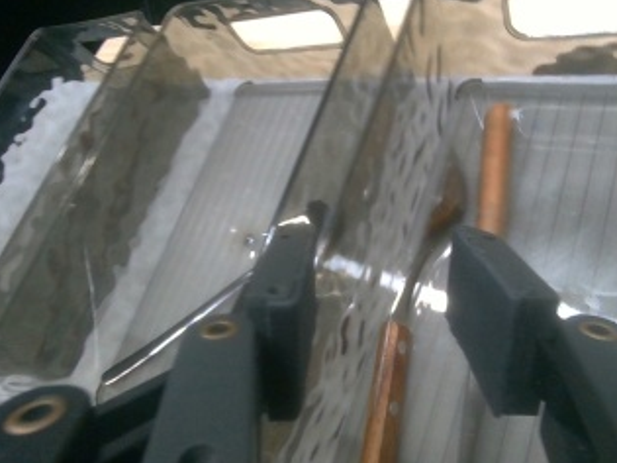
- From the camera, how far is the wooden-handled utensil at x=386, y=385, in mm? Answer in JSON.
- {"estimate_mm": 193}
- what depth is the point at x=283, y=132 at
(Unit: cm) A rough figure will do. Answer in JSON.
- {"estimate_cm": 30}
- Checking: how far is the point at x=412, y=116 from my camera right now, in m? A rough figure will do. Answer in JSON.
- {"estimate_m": 0.20}
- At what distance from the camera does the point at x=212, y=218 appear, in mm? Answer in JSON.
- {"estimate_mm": 303}
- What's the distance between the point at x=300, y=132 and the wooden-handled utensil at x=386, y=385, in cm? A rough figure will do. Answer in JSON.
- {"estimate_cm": 18}
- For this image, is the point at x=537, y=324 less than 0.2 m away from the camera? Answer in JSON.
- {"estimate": true}
